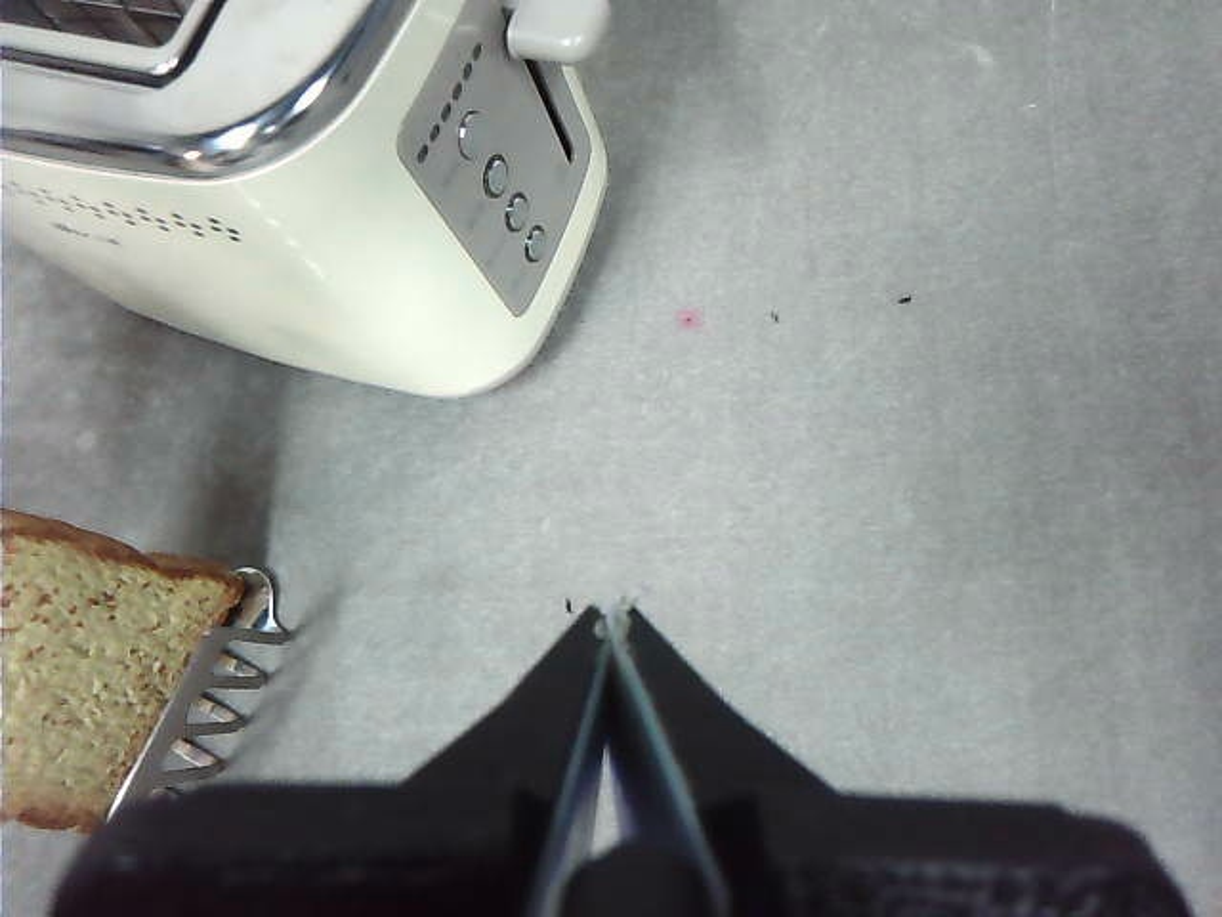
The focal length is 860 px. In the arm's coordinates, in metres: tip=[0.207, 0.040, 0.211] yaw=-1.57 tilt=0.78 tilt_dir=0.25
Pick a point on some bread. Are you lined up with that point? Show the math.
Bread: at (94, 671)
Where the gripper would land if it went straight down: (748, 724)
Error right in the image ≈ -0.225 m
Error up in the image ≈ 0.014 m
Image right, in the arm's axes = (cos(yaw), sin(yaw)) = (cos(-1.57), sin(-1.57)) = (0.001, -1.000)
Image up, in the arm's axes = (-sin(yaw), cos(yaw)) = (1.000, 0.001)
Move = error right * image right + error up * image up = -0.225 * (0.001, -1.000) + 0.014 * (1.000, 0.001) = (0.014, 0.225) m
Goal = tip + move = (0.207, 0.040) + (0.014, 0.225) = (0.221, 0.265) m
Length of the move = sqrt(0.014^2 + 0.225^2) = 0.225 m
Lined up (within 0.02 m)? 0.225 >= 0.02, so no
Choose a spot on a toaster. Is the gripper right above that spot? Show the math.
Toaster: at (287, 211)
Where the gripper would land if it went straight down: (748, 724)
Error right in the image ≈ -0.104 m
Error up in the image ≈ 0.121 m
Image right, in the arm's axes = (cos(yaw), sin(yaw)) = (cos(-1.57), sin(-1.57)) = (0.001, -1.000)
Image up, in the arm's axes = (-sin(yaw), cos(yaw)) = (1.000, 0.001)
Move = error right * image right + error up * image up = -0.104 * (0.001, -1.000) + 0.121 * (1.000, 0.001) = (0.121, 0.104) m
Goal = tip + move = (0.207, 0.040) + (0.121, 0.104) = (0.328, 0.144) m
Length of the move = sqrt(0.121^2 + 0.104^2) = 0.160 m
Lined up (within 0.02 m)? 0.160 >= 0.02, so no
